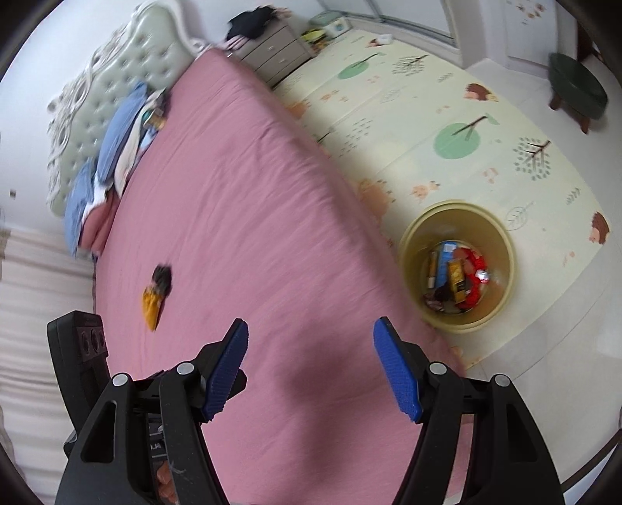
Is point 371,288 or point 350,162 the nearer one? Tell me briefly.
Should be point 371,288.

If I'm looking through this camera, how far away is point 348,197? Answer in a sentence.
Point 348,197 sits about 44.3cm away.

What is the distance between the camera and point 271,82? Answer in a sentence.
I'd say 124.8cm.

Tell which is farther away: point 376,114 or point 361,336. Answer in a sentence.
That's point 376,114.

Give the depth of point 112,208 relative to the camera. Answer in a sentence.
That's 118.5cm.

Between point 348,197 and point 371,288, what's the distance? Tell me briefly.
Straight line: 22.1cm.

